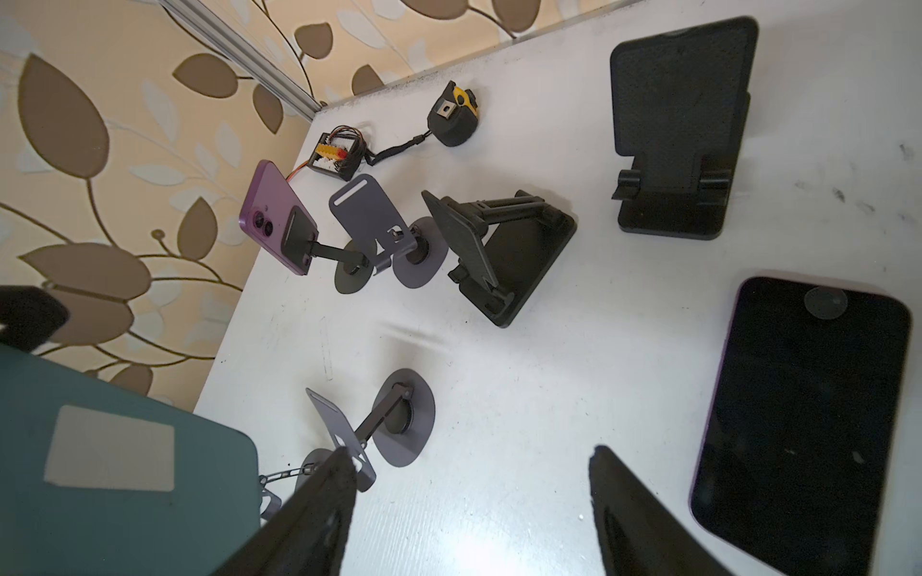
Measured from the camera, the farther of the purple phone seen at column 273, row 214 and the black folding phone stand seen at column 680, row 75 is the purple phone.
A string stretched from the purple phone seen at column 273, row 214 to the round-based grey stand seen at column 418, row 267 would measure 157 mm.
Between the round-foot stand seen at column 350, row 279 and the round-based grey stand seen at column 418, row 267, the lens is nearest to the round-based grey stand.
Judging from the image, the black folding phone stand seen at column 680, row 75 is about 124 mm long.
